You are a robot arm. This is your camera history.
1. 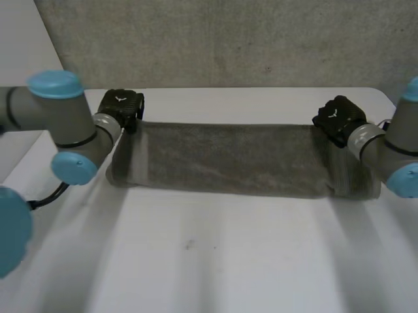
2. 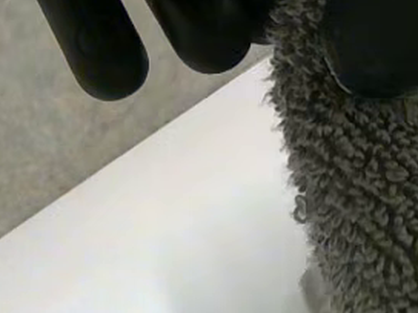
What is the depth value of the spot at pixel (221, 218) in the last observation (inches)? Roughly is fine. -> 15 inches
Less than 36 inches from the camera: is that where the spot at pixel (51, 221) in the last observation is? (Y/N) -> Y
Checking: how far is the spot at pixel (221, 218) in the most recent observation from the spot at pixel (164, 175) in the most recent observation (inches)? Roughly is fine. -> 4 inches
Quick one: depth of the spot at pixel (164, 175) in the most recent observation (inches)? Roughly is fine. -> 19 inches
